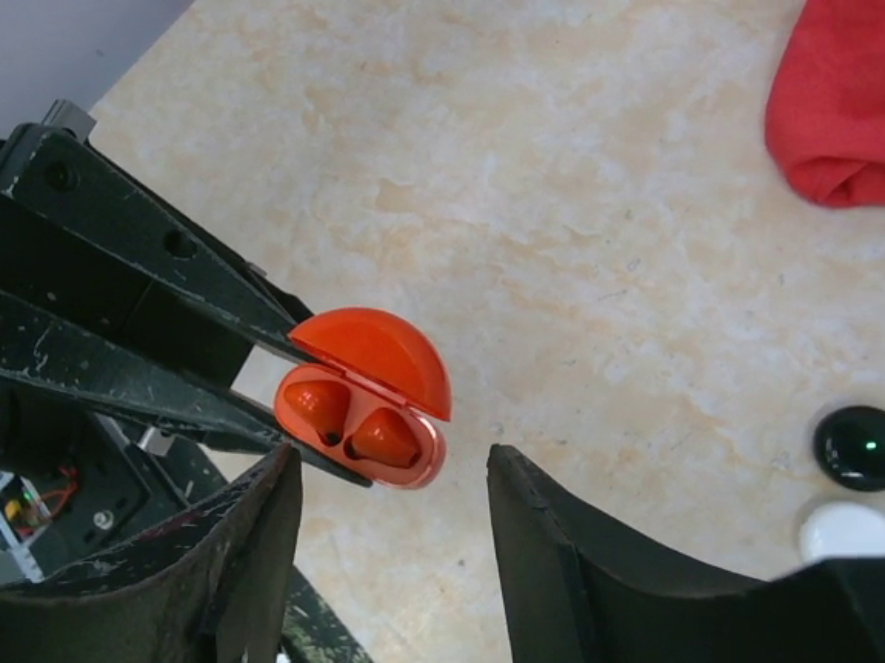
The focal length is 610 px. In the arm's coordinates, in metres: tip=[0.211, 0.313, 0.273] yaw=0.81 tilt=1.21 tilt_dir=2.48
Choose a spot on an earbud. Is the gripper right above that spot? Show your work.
Earbud: pixel (385, 439)
Spot straight below the gripper: (398, 456)
Error right in the image ≈ -0.002 m
Error up in the image ≈ 0.004 m
Image right, in the arm's axes = (cos(yaw), sin(yaw)) = (cos(0.81), sin(0.81)) = (0.689, 0.724)
Image up, in the arm's axes = (-sin(yaw), cos(yaw)) = (-0.724, 0.689)
Move = error right * image right + error up * image up = -0.002 * (0.689, 0.724) + 0.004 * (-0.724, 0.689) = (-0.004, 0.001) m
Goal = tip + move = (0.211, 0.313) + (-0.004, 0.001) = (0.207, 0.314) m
Length of the move = sqrt((-0.004)^2 + 0.001^2) = 0.004 m
Lined up (within 0.02 m)? 0.004 < 0.02, so yes
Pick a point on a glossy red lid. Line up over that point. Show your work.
Glossy red lid: pixel (368, 342)
Spot straight below the gripper: (398, 456)
Error right in the image ≈ -0.003 m
Error up in the image ≈ 0.025 m
Image right, in the arm's axes = (cos(yaw), sin(yaw)) = (cos(0.81), sin(0.81)) = (0.689, 0.724)
Image up, in the arm's axes = (-sin(yaw), cos(yaw)) = (-0.724, 0.689)
Move = error right * image right + error up * image up = -0.003 * (0.689, 0.724) + 0.025 * (-0.724, 0.689) = (-0.020, 0.015) m
Goal = tip + move = (0.211, 0.313) + (-0.020, 0.015) = (0.191, 0.328) m
Length of the move = sqrt((-0.020)^2 + 0.015^2) = 0.025 m
Already lined up (within 0.02 m)? 0.025 >= 0.02, so no
